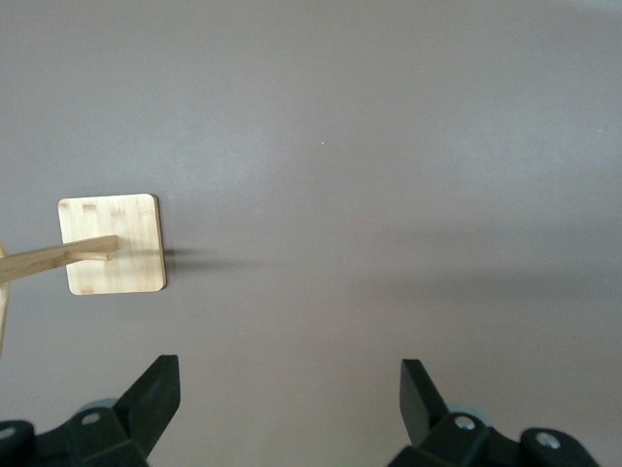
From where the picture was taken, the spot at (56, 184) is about 60.6 cm away.
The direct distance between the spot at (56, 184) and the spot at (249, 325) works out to 38.8 cm.
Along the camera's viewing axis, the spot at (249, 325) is 63.0 cm out.
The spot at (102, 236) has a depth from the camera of 58.3 cm.
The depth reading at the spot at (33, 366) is 64.5 cm.
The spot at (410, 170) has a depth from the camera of 59.4 cm.
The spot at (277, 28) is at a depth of 57.1 cm.
